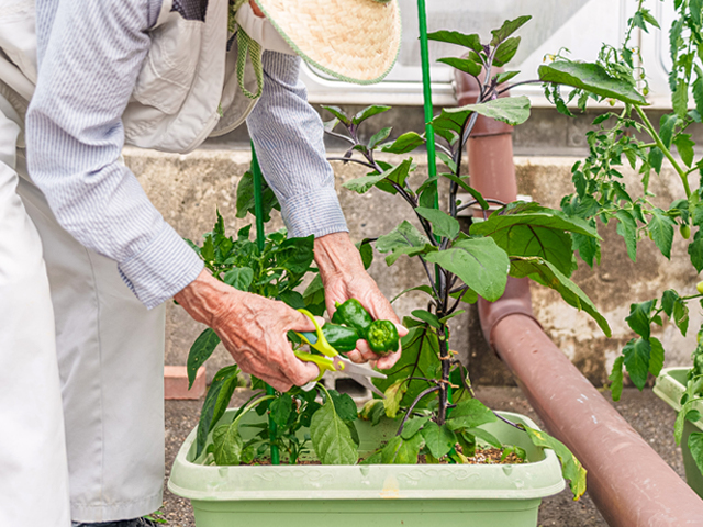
Q: So how far away from us is the eggplant plant at [445, 287] in this picture? I need it in metres. Leave out the unit.
A: 1.7
Q: For this image, determine the depth of the planter rim at [366, 480]. I need it in metres. Leave out the unit.
A: 1.5
Q: From the camera's point of view, which is nearer: the striped shirt sleeve at [294, 152] or pixel [12, 260]?
A: pixel [12, 260]
Q: Which has the larger depth value, pixel [0, 383] or pixel [266, 283]?
A: pixel [266, 283]
Q: Tell me the distance between the pruning shears at [332, 358] and the planter rim at [366, 480]. I need it in metres. Leave out the unit.
A: 0.2
Q: What is the distance between the camera and the green garden stake at [260, 244]? I need it in metres. Leave out the unit.
A: 1.7
